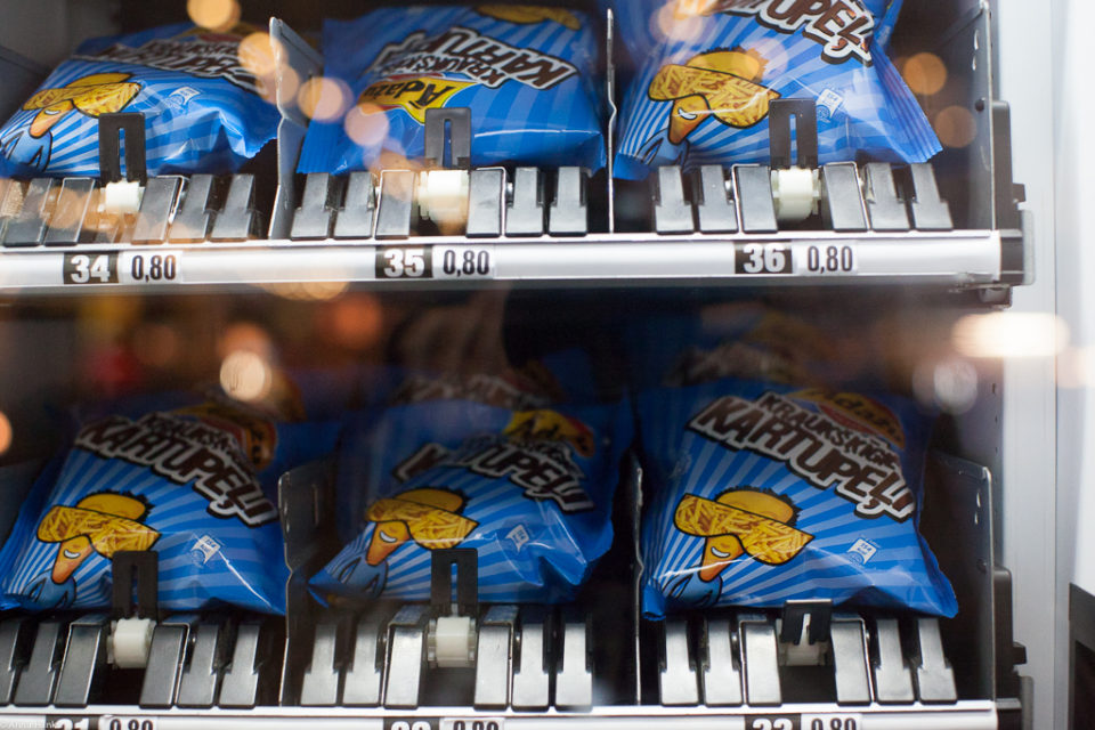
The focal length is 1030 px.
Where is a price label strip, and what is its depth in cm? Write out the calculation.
Pixel: (122, 267)
Edge pixels: (62, 268), (181, 266)
Size in pixels = √((181 − 62)² + (268 − 266)²) = 119 px
Physical size ≈ 4.7 cm
Distance = focal length × physical size / size in pixels = 1030 × 4.7 / 119 = 40.7 cm
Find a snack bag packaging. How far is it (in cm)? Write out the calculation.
Pixel: (480, 499)
Edge pixels: (311, 581), (617, 471)
Size in pixels = √((617 − 311)² + (581 − 471)²) = 325 px
Physical size ≈ 15.0 cm
Distance = focal length × physical size / size in pixels = 1030 × 15.0 / 325 = 47.5 cm
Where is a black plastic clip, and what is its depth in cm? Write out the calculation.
Pixel: (115, 147)
Edge pixels: (120, 180), (121, 112)
Size in pixels = √((121 − 120)² + (180 − 112)²) = 68 px
Physical size ≈ 2.9 cm
Distance = focal length × physical size / size in pixels = 1030 × 2.9 / 68 = 43.9 cm
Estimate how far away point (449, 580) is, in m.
0.434
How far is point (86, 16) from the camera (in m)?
0.553
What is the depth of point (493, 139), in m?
0.436
